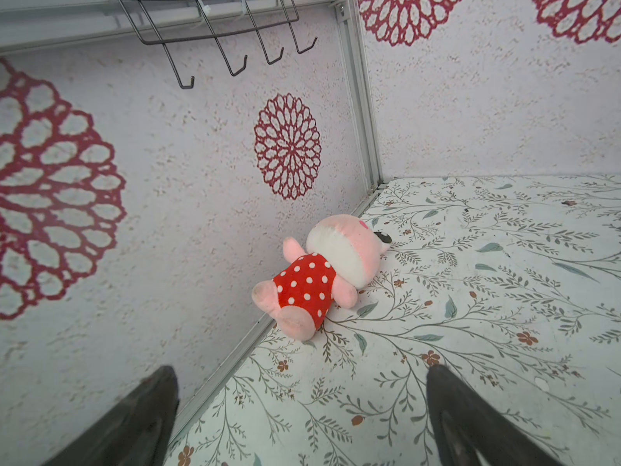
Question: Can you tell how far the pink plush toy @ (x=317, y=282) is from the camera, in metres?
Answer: Roughly 0.319 m

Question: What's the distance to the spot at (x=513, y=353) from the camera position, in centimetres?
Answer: Roughly 24.9 cm

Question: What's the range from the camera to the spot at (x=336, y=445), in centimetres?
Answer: Roughly 23.1 cm

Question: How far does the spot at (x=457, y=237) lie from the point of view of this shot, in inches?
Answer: Roughly 15.6 in

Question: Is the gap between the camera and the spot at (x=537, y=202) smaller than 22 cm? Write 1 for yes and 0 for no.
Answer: 0

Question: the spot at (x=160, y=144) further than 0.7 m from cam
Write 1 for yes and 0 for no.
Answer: 0

